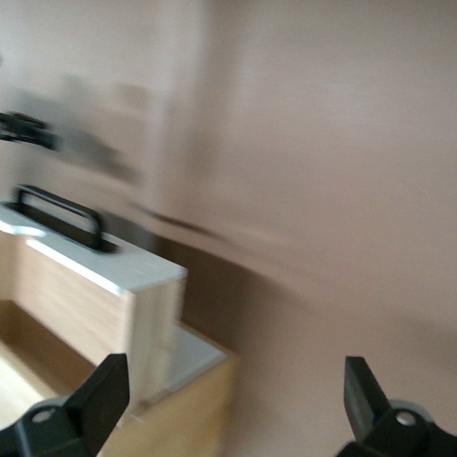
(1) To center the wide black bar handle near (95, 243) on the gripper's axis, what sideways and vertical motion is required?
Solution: 16.5 cm left, 1.9 cm up.
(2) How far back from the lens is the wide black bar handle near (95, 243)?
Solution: 38.8 cm.
